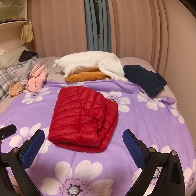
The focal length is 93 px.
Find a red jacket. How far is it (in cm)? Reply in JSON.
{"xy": [81, 119], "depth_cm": 31.9}
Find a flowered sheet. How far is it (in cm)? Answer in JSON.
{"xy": [137, 125], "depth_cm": 39.0}
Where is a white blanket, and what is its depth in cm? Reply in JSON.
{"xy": [87, 63], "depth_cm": 64.6}
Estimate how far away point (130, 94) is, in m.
0.592
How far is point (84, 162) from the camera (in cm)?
29.1
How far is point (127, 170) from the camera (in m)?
0.240
